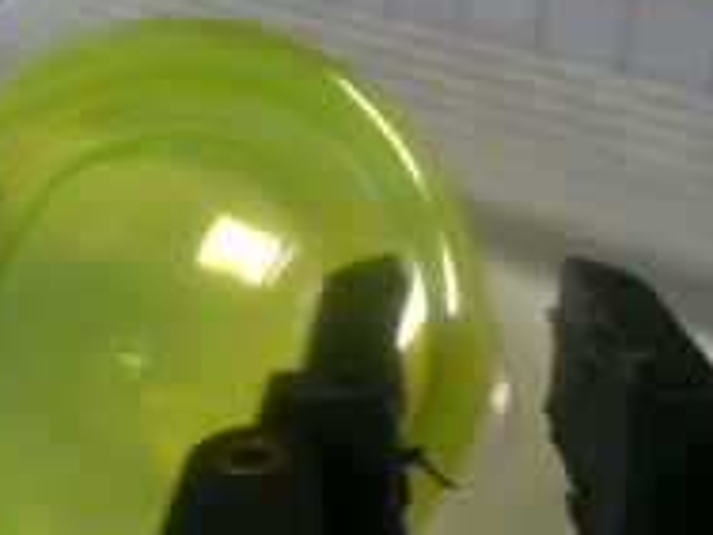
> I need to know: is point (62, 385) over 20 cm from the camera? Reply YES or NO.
NO
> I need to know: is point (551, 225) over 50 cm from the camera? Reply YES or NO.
NO
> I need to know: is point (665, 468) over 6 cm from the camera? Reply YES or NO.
YES
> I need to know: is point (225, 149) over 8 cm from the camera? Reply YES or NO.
YES
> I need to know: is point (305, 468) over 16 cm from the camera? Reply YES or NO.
NO
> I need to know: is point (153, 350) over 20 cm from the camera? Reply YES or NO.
NO
